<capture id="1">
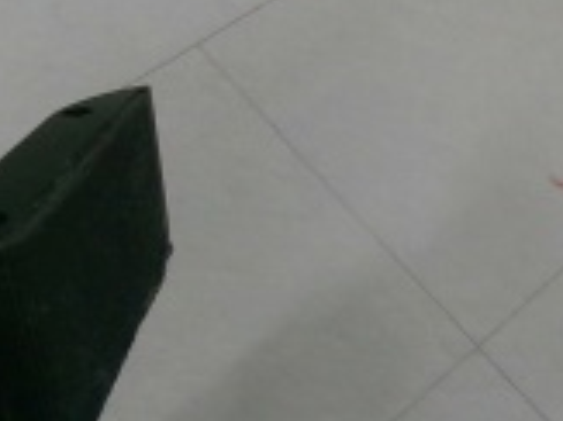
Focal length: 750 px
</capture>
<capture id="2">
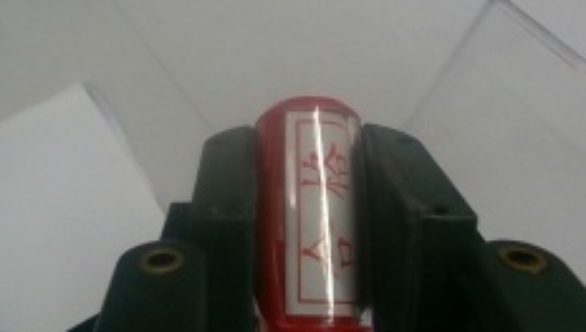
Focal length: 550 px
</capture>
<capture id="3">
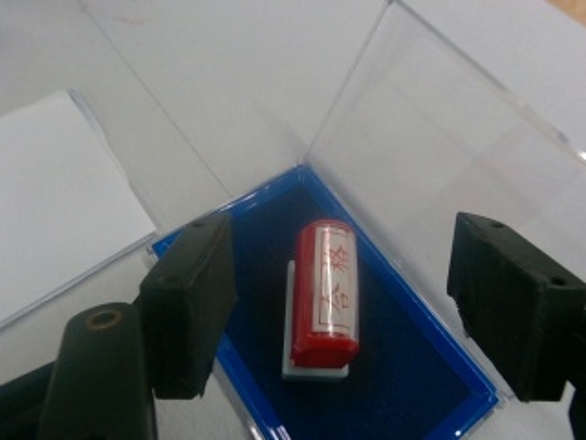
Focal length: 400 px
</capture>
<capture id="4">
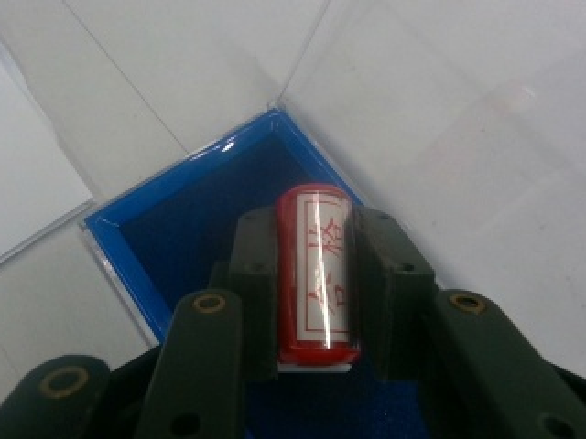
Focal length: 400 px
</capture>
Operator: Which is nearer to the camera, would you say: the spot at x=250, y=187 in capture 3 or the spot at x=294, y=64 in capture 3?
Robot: the spot at x=250, y=187 in capture 3
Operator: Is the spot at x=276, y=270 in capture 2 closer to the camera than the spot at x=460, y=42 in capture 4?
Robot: yep
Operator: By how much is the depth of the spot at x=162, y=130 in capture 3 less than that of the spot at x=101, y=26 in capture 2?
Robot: 0.058m
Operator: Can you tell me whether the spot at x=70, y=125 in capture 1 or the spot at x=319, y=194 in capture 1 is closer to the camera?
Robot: the spot at x=70, y=125 in capture 1
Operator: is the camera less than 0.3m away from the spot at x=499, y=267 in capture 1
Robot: yep
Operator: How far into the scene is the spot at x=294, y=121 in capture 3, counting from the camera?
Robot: about 0.232m
